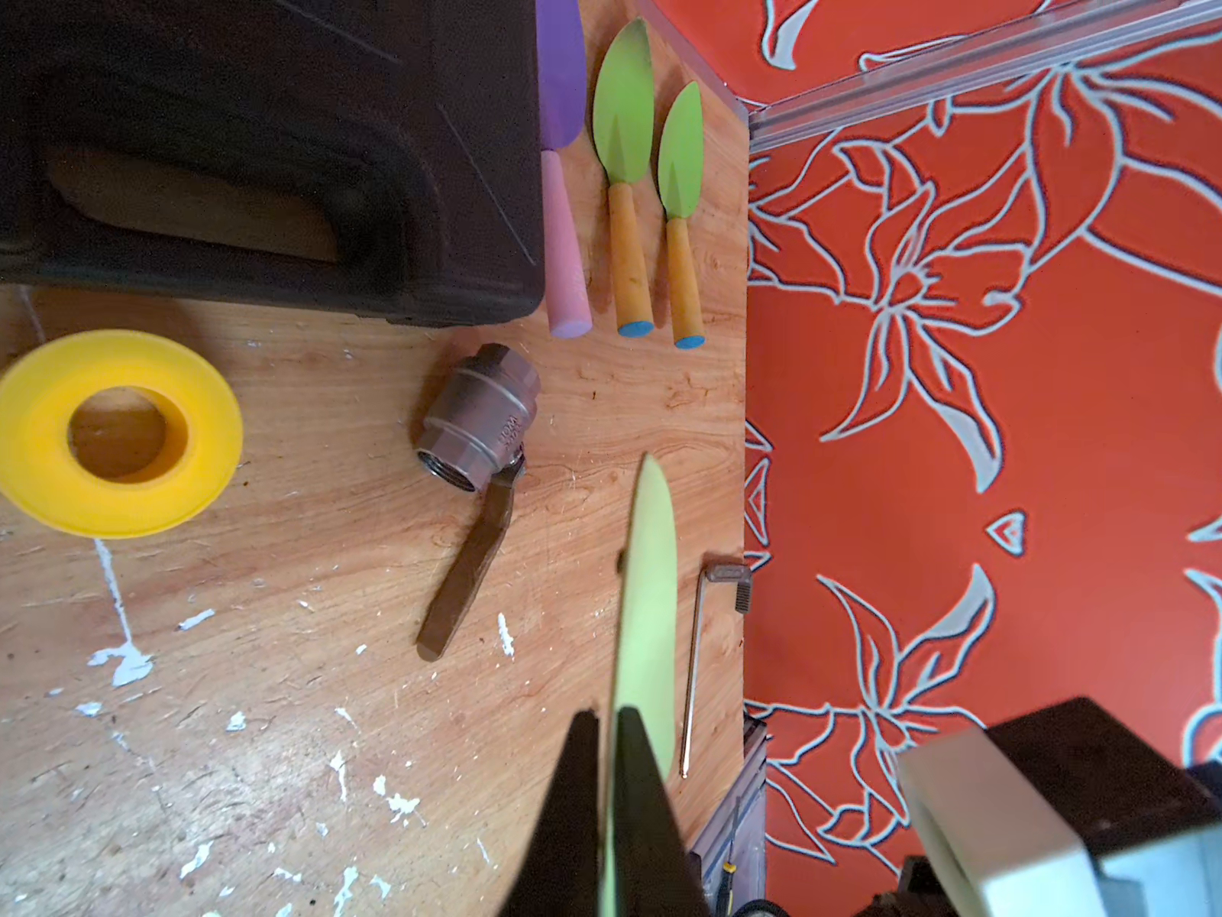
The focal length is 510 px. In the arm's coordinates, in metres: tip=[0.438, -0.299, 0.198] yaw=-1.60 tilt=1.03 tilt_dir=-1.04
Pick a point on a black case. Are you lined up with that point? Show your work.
Black case: pixel (177, 159)
Going straight down, the gripper lands at: (231, 586)
Offset right in the image ≈ -0.024 m
Offset up in the image ≈ 0.135 m
Image right, in the arm's axes = (cos(yaw), sin(yaw)) = (cos(-1.60), sin(-1.60)) = (-0.029, -1.000)
Image up, in the arm's axes = (-sin(yaw), cos(yaw)) = (1.000, -0.029)
Move = offset right × image right + offset up × image up = -0.024 × (-0.029, -1.000) + 0.135 × (1.000, -0.029) = (0.136, 0.020) m
Target = tip + move = (0.438, -0.299) + (0.136, 0.020) = (0.574, -0.279) m
Distance to move = √(0.136² + 0.020²) = 0.137 m
Lined up (within 0.02 m)? 0.137 ≥ 0.02, so no
